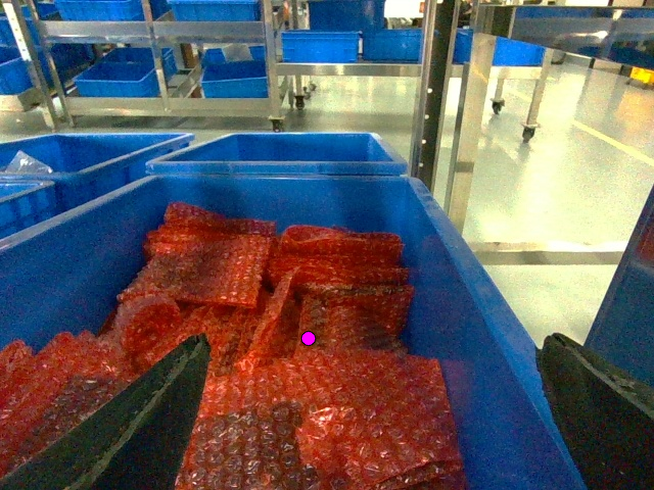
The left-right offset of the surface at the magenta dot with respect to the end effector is 1.3 inches left.
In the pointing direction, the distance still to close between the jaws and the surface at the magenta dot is 7.4 inches.
